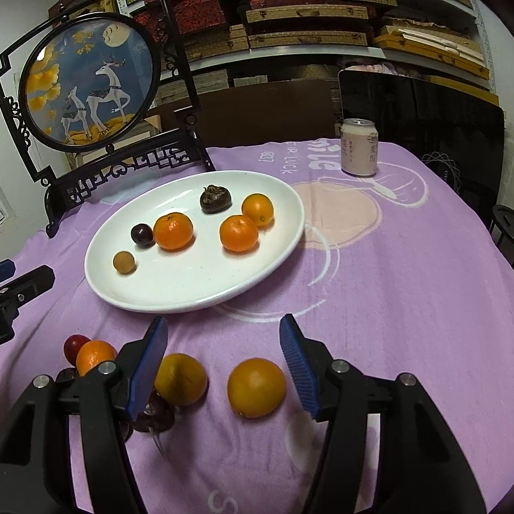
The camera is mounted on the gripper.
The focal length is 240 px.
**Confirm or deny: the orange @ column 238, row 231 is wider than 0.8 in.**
yes

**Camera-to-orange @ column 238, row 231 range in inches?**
Looks like 9 in.

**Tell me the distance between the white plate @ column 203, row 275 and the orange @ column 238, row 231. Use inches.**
~2 in

